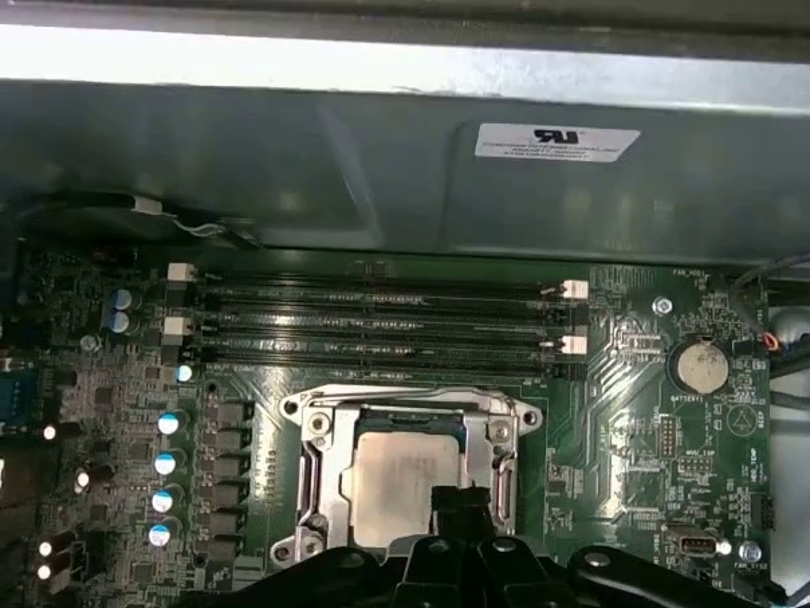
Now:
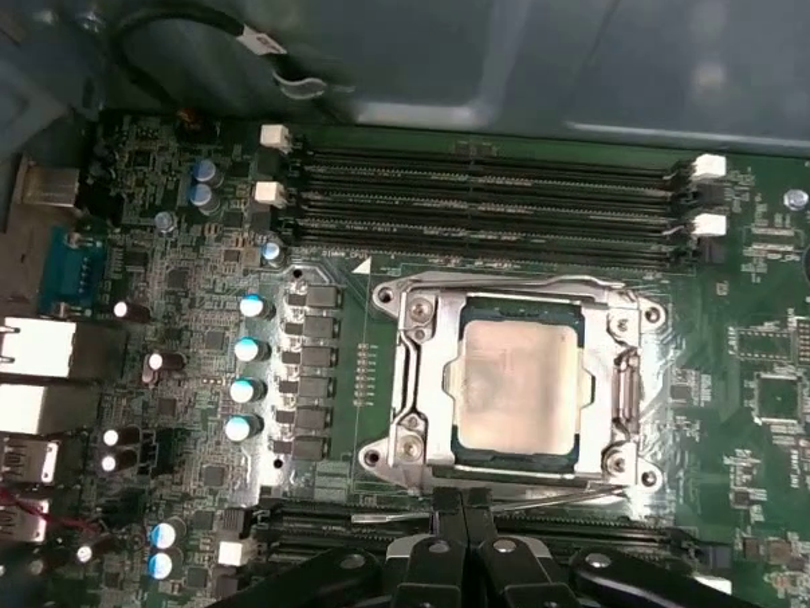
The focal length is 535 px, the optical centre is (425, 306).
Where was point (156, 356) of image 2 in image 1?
[83, 474]
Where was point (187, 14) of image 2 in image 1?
[79, 201]
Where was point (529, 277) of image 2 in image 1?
[418, 387]
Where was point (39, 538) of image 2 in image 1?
out of view
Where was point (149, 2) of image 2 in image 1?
[44, 193]
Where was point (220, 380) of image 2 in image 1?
[146, 487]
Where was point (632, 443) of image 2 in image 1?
hidden
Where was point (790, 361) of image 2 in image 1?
[654, 455]
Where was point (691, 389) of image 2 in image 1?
[565, 483]
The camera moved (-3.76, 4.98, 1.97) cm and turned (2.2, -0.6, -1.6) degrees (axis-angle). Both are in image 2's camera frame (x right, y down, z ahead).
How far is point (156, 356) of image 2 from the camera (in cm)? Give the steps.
In image 1: (83, 474)
Lens distortion: small
Without the rotation = (83, 474) rotated by (-2.2, 0.6, 1.6) degrees = (82, 486)
Disparity in y = 486 - 356 = 130 px
Pixels from centre = 486 - 306 = 180 px
Depth = (focal length × move down - pixels from centre × move ahead) / disparity = (535 × 4.98 - 180 × 1.97) / 130 = (2664.3 - 354.6) / 130 = 2309.7 / 130 = 17.8 cm
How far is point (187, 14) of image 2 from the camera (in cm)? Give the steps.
In image 1: (79, 201)
Lens distortion: small
Without the rotation = (79, 201) rotated by (-2.2, 0.6, 1.6) degrees = (92, 213)
Disparity in y = 213 - 14 = 199 px
Pixels from centre = 213 - 306 = -93 px
Depth = (focal length × move down - pixels from centre × move ahead) / disparity = (535 × 4.98 - (-93) × 1.97) / 199 = (2664.3 - (-183.21)) / 199 = 2847.51 / 199 = 14.3 cm
